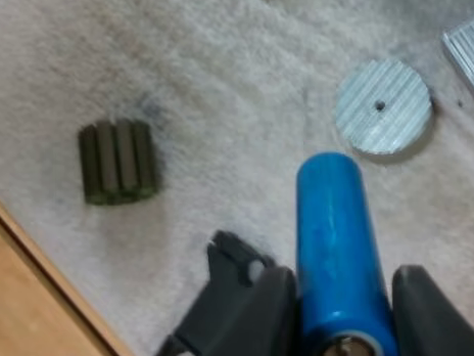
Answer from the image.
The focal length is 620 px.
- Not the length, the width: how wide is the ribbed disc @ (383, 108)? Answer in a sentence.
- For the ribbed disc @ (383, 108), the width is 1.9 inches.
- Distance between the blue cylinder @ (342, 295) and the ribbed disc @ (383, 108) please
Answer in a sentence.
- distance from the blue cylinder @ (342, 295) to the ribbed disc @ (383, 108) is roughly 8.5 inches
